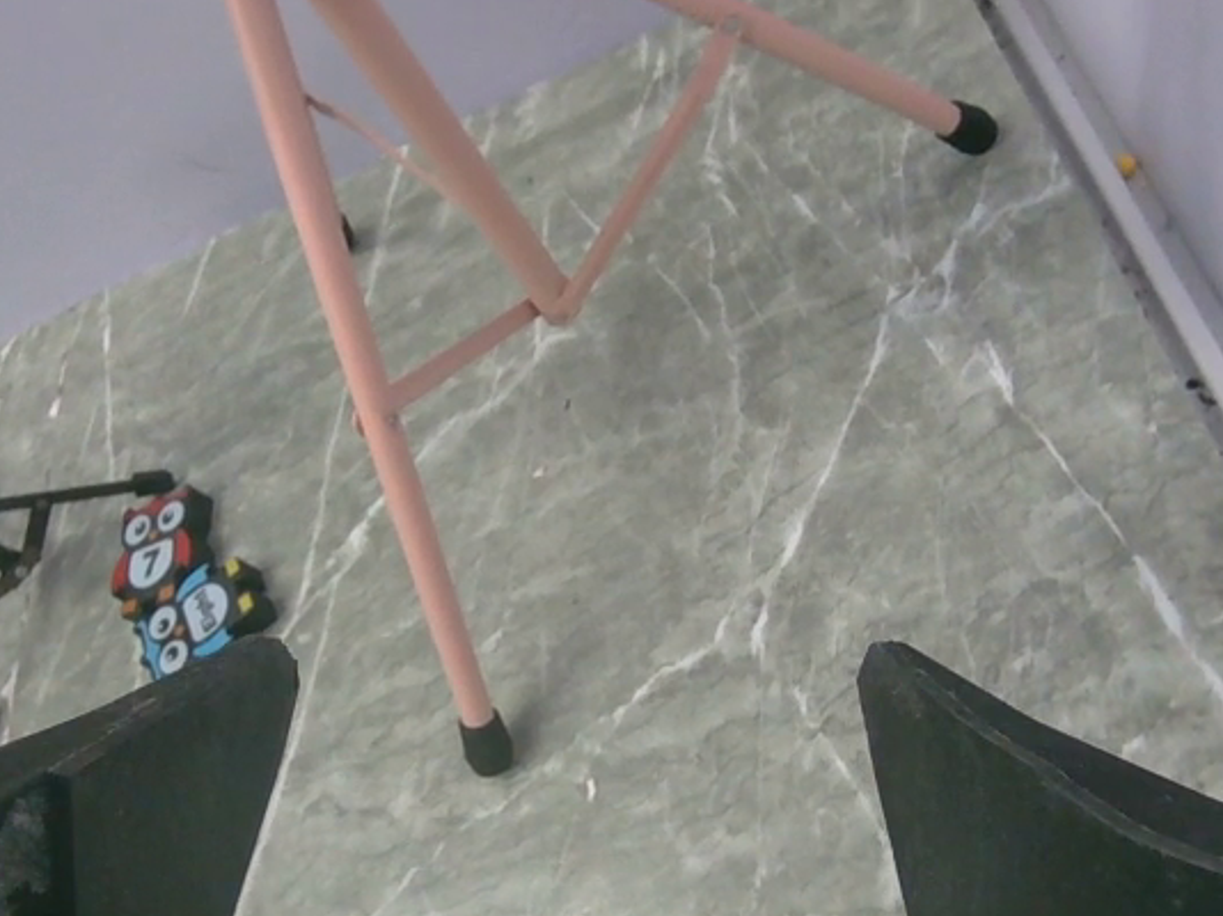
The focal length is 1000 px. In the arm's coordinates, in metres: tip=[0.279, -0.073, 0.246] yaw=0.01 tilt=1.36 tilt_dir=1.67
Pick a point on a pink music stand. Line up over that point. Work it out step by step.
Pink music stand: pixel (459, 172)
Where the gripper would land: (860, 873)
Offset right in the image ~ -0.101 m
Offset up in the image ~ 0.241 m
Image right, in the arm's axes = (cos(yaw), sin(yaw)) = (cos(0.01), sin(0.01)) = (1.000, 0.010)
Image up, in the arm's axes = (-sin(yaw), cos(yaw)) = (-0.010, 1.000)
Move = offset right * image right + offset up * image up = -0.101 * (1.000, 0.010) + 0.241 * (-0.010, 1.000) = (-0.103, 0.240) m
Target = tip + move = (0.279, -0.073) + (-0.103, 0.240) = (0.176, 0.167) m
Distance to move = sqrt((-0.103)**2 + 0.240**2) = 0.261 m
Lined up before moving (within 0.02 m)? 0.261 >= 0.02, so no
